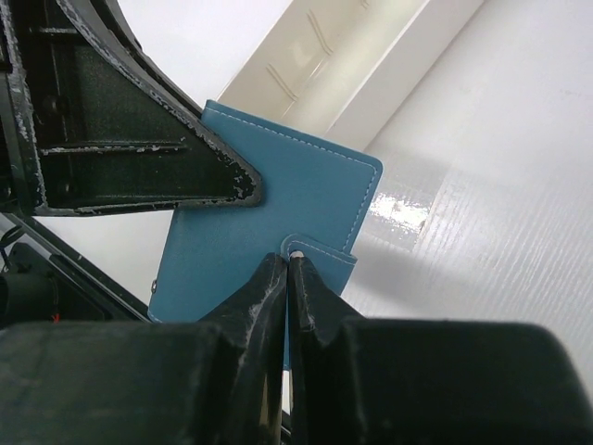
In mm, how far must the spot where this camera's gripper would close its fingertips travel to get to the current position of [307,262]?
21

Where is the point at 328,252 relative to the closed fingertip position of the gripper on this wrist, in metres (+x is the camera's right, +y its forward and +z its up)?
(0.015, -0.007, 0.007)

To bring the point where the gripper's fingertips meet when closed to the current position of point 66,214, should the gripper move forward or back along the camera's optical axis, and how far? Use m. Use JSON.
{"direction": "back", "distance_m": 0.023}

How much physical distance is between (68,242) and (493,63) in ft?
1.567

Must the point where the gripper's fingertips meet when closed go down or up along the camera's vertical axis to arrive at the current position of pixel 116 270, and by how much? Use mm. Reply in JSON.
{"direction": "down", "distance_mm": 34}

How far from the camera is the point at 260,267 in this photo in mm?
125

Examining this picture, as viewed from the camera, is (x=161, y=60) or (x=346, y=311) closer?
(x=346, y=311)

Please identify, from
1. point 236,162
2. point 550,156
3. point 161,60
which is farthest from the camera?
point 161,60

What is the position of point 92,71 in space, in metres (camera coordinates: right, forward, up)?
(-0.068, 0.121, 0.051)

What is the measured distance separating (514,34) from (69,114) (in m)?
0.326

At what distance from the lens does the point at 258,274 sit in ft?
0.379

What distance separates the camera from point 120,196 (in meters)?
0.134

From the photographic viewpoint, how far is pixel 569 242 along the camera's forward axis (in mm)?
258

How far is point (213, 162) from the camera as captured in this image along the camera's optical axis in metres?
0.137

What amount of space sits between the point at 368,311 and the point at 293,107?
20.0cm

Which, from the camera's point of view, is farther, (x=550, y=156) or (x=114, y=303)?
(x=114, y=303)

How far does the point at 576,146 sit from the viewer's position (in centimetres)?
26.6

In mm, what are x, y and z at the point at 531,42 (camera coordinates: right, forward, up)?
(187, 287, 143)

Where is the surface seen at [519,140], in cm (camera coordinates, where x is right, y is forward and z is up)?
(17.3, 27.9, 6.3)

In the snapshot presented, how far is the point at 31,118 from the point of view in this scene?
113 mm

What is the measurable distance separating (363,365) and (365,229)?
28.3 cm

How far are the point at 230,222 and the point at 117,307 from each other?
1.001 feet

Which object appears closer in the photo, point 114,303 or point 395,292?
point 395,292

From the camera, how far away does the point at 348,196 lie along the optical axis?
14.0cm

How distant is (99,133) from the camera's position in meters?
0.127

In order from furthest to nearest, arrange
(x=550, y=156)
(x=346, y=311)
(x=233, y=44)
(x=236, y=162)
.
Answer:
(x=233, y=44) → (x=550, y=156) → (x=236, y=162) → (x=346, y=311)

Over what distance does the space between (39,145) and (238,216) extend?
70 millimetres
